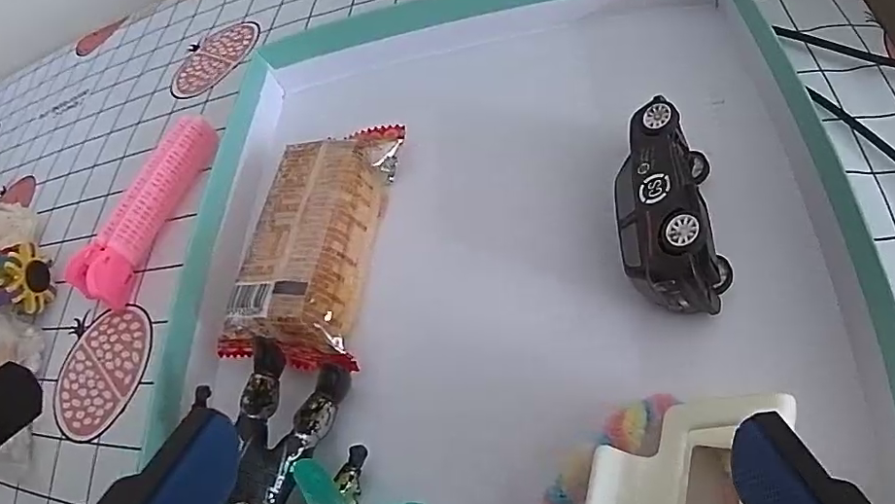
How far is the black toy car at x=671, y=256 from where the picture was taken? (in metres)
~0.158 m
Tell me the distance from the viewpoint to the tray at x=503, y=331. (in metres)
~0.192 m
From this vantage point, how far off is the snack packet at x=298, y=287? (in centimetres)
~19.0 cm
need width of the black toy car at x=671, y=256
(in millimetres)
~27 mm
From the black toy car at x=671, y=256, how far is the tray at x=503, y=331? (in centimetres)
~6.2 cm
